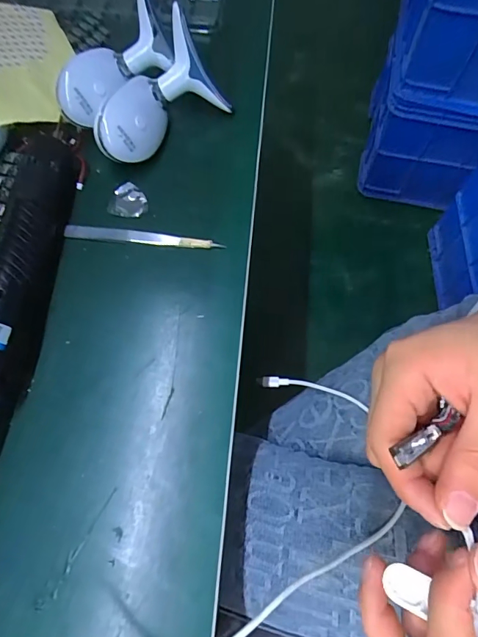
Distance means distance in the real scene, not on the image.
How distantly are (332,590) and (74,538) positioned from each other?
0.18m

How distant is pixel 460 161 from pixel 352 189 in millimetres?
310

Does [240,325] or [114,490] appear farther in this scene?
[240,325]

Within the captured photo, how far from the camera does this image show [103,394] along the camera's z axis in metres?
0.27

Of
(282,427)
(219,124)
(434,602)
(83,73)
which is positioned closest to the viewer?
(434,602)

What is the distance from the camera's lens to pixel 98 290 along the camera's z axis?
0.994 feet

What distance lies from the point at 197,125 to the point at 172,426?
0.26m

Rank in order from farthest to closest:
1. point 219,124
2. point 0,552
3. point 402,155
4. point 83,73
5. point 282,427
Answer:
point 402,155 → point 282,427 → point 219,124 → point 83,73 → point 0,552

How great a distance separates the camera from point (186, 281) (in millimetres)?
306

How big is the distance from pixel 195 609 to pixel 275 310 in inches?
40.40

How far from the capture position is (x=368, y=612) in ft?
0.67

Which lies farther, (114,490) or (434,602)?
(114,490)

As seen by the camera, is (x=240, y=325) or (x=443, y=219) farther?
(x=443, y=219)

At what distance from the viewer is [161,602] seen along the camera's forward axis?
232mm

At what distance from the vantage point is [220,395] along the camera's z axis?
27.7 centimetres

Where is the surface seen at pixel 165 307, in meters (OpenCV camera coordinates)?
(-0.054, -0.008, 0.301)

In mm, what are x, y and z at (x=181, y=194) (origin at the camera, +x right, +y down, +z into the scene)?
(-48, -103, 339)

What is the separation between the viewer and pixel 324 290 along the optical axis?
1.16 m

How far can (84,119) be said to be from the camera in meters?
0.33

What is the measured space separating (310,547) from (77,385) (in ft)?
0.67

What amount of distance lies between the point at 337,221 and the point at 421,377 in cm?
106.4

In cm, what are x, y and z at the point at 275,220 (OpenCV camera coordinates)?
(10.3, -27.6, 115.2)

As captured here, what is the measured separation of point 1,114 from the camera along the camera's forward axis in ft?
1.03
